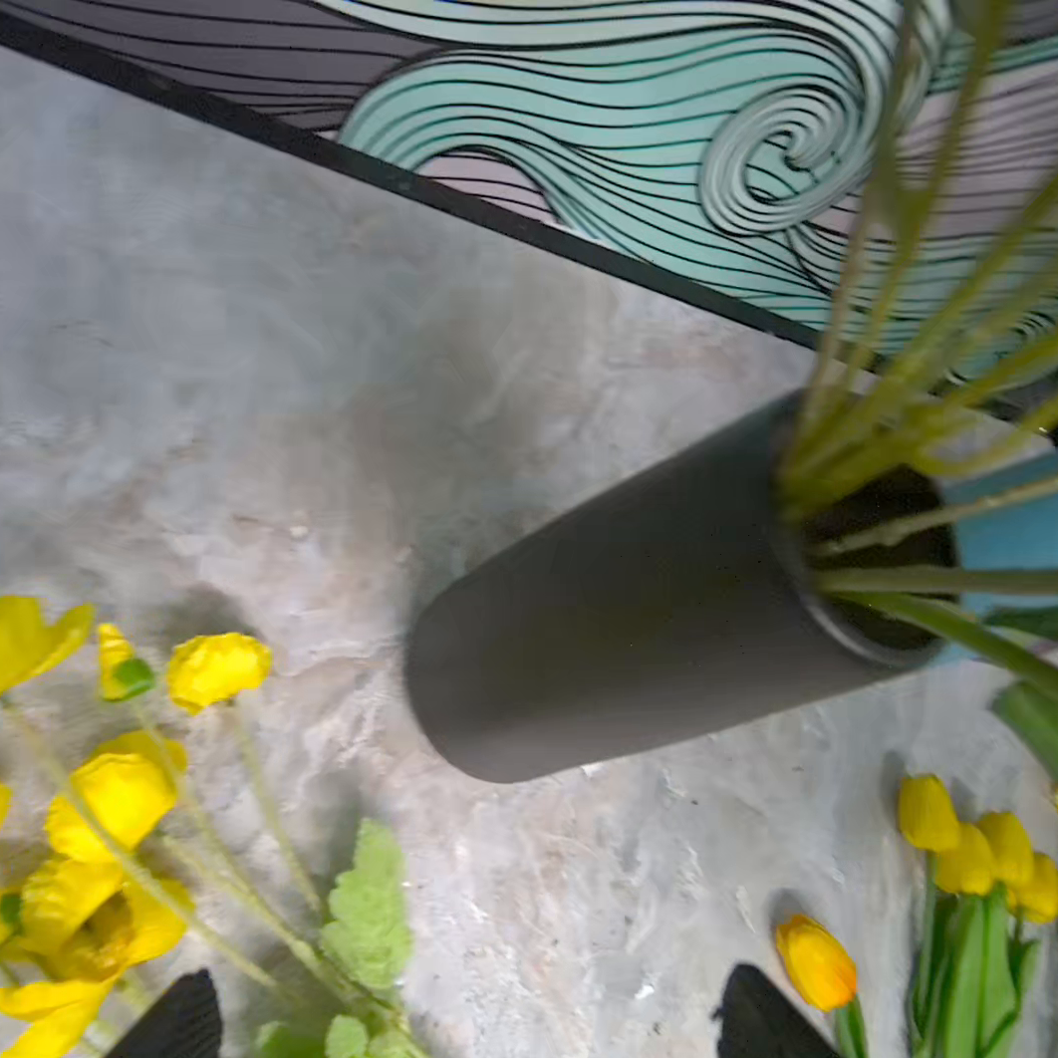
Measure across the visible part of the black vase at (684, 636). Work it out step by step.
Physical size ≈ 7.4 cm
Endpoints: (637, 475), (712, 730)
Apparent size = √((712 - 637)² + (730 - 475)²) = 266 px
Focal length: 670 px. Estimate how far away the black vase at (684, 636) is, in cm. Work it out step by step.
Depth = focal length · physical size / apparent size = 670 · 7.4 / 266 = 18.6 cm
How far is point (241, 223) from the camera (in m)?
0.36
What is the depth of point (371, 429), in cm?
36.0
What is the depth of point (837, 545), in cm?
15.1
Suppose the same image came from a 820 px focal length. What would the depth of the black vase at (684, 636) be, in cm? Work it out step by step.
Depth = focal length · physical size / apparent size = 820 · 7.4 / 266 = 22.8 cm
